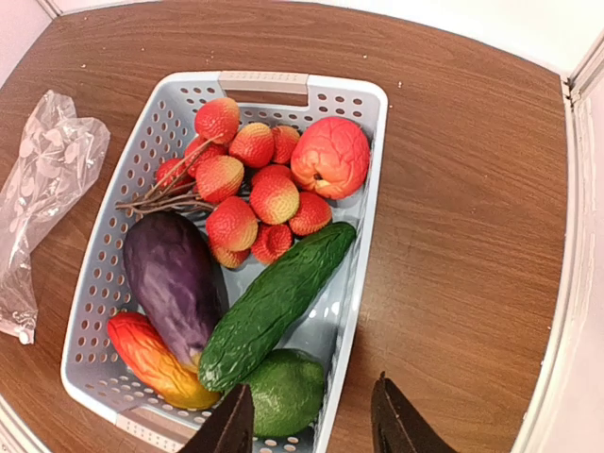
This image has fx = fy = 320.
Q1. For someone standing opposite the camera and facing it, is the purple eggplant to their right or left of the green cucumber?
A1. right

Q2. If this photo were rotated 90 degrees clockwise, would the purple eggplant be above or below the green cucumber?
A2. above

